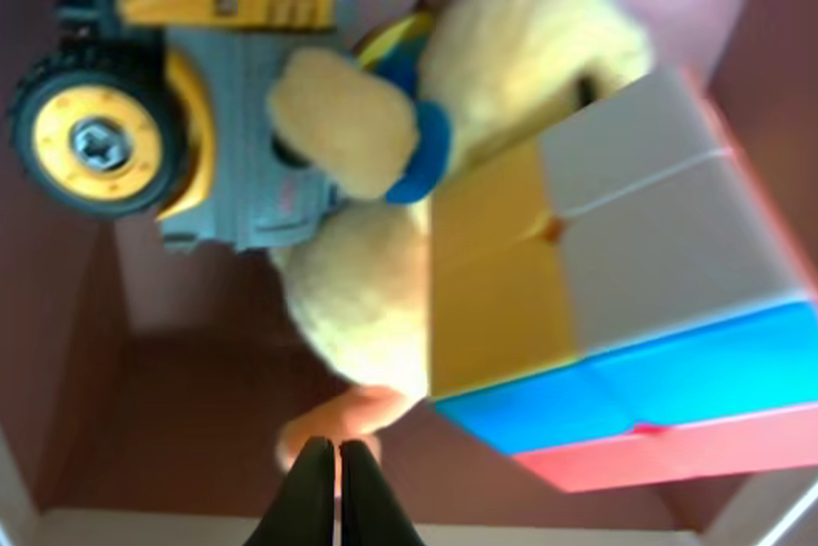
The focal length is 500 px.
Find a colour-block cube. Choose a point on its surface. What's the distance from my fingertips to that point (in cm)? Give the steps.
Where the fingertips would meet: at (333, 457), depth: about 9.5 cm
Colour-block cube: at (631, 362), depth: about 6.5 cm
Forward = object depth - fingertip depth = 6.5 - 9.5 = -3.0 cm
Right of the fingertips: about 3.9 cm
Down from the fingertips: about -2.3 cm
Straight-line distance = sqrt(forward^2 + right^2 + down^2) = sqrt((-3.0)^2 + 3.9^2 + (-2.3)^2) = 5.4 cm
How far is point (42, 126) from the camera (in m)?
0.093
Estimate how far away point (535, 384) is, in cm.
7.2
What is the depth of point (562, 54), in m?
0.101
